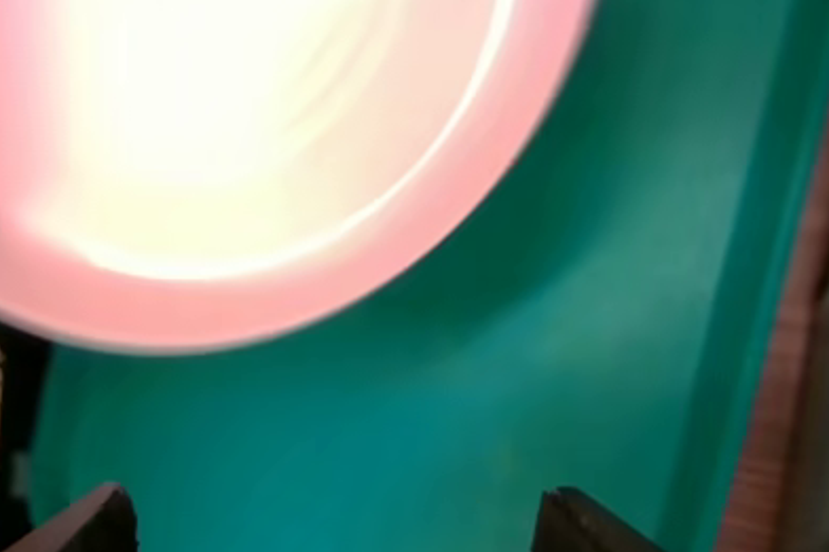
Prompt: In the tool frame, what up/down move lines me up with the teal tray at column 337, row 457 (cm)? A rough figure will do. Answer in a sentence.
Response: In gripper coordinates, the vertical correction needed to align with the teal tray at column 337, row 457 is 12 centimeters down.

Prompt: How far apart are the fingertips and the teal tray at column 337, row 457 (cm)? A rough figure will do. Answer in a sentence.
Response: The straight-line distance between the gripper tips and the teal tray at column 337, row 457 is 20 centimeters.

